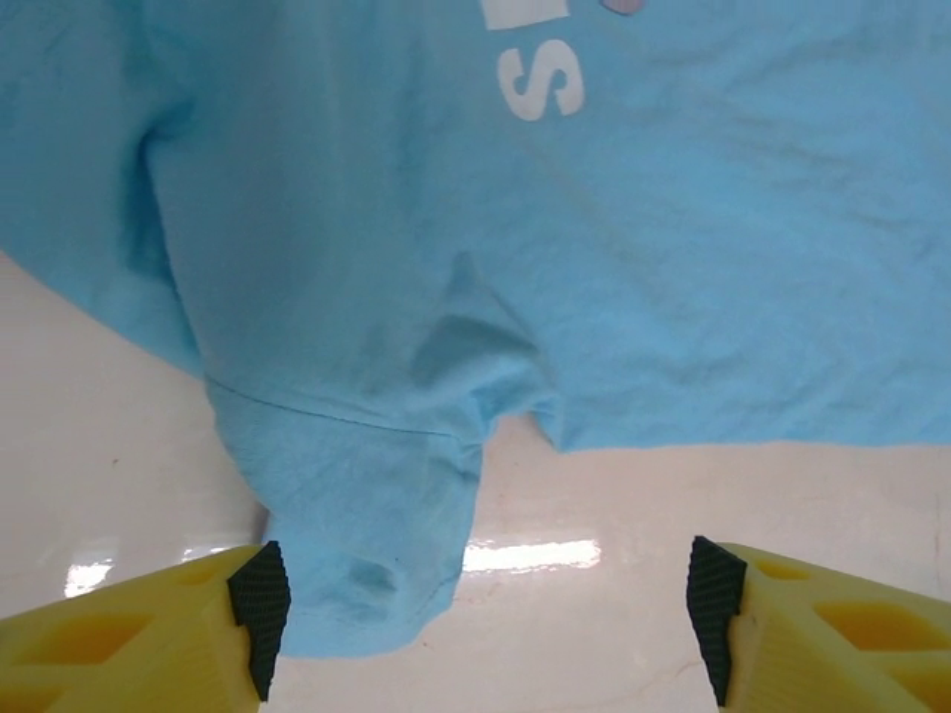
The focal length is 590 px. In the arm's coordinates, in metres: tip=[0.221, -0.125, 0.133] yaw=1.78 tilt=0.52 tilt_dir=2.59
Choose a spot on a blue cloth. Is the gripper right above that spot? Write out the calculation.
Blue cloth: pixel (418, 222)
Spot straight below the gripper: (361, 433)
Gap right in the image ≈ 0.020 m
Gap up in the image ≈ 0.072 m
Image right, in the arm's axes = (cos(yaw), sin(yaw)) = (cos(1.78), sin(1.78)) = (-0.208, 0.978)
Image up, in the arm's axes = (-sin(yaw), cos(yaw)) = (-0.978, -0.208)
Move = gap right × image right + gap up × image up = 0.020 × (-0.208, 0.978) + 0.072 × (-0.978, -0.208) = (-0.075, 0.005) m
Goal = tip + move = (0.221, -0.125) + (-0.075, 0.005) = (0.146, -0.120) m
Length of the move = √((-0.075)² + 0.005²) = 0.075 m
Lined up (within 0.02 m)? 0.075 ≥ 0.02, so no
